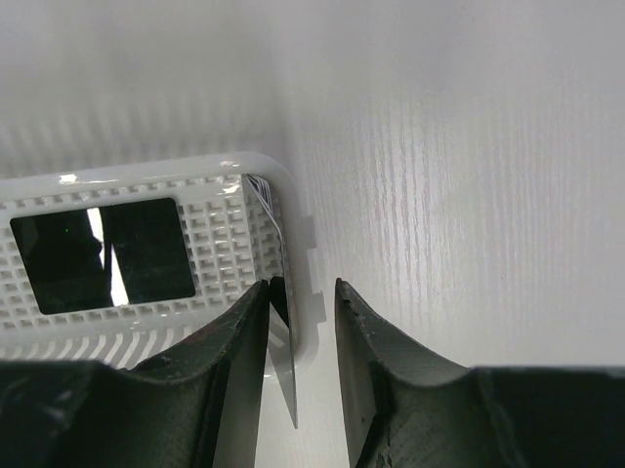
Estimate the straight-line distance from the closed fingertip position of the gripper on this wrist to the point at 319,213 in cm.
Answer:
5.7

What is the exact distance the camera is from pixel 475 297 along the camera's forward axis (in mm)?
212

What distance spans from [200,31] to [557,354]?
0.850 feet

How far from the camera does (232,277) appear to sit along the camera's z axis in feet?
0.666

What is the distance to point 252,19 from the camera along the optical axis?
0.170m

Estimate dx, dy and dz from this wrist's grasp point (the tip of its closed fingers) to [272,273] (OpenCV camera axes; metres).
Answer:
(-0.017, -0.001, 0.054)

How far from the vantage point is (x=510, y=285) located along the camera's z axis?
0.689 ft

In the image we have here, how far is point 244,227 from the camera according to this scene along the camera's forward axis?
19.6cm

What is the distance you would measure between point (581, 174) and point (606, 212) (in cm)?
2.7

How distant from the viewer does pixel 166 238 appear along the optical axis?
0.195 metres

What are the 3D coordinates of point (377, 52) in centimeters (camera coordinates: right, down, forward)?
(3.0, -8.5, 17.5)

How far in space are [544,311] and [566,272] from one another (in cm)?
2.5

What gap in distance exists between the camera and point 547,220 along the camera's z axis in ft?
0.656

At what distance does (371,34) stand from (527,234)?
0.129 meters

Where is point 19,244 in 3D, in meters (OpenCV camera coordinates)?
(-0.151, 0.004, 0.194)

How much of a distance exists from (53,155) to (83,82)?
39 mm

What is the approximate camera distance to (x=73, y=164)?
0.185 metres

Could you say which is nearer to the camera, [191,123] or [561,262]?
[191,123]

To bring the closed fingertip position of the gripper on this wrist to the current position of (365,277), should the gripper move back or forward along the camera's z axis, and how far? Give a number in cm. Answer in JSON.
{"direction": "forward", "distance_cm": 5.8}

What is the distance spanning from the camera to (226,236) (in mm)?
196

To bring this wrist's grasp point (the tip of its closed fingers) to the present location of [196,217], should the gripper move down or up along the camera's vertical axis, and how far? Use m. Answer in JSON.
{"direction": "up", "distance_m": 0.030}

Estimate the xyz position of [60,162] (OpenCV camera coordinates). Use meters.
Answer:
(-0.123, -0.037, 0.185)

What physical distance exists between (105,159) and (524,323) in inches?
9.48

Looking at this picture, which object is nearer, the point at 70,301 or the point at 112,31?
the point at 112,31
